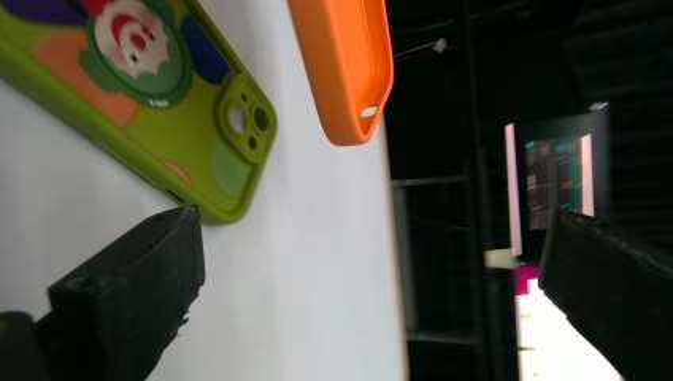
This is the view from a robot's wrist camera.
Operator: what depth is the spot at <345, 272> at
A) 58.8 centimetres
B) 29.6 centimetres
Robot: B) 29.6 centimetres
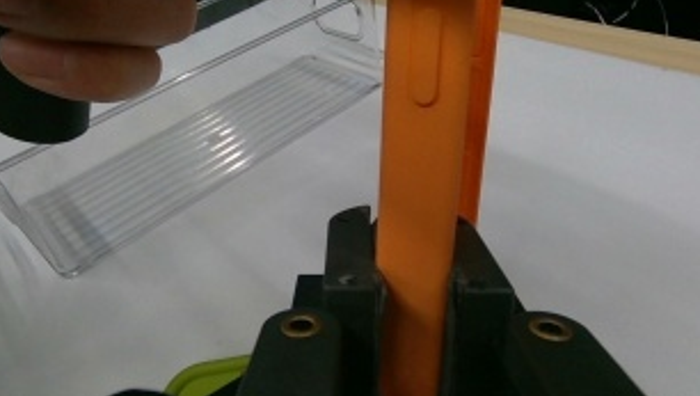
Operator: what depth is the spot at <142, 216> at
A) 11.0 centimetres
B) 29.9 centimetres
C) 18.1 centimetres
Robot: B) 29.9 centimetres
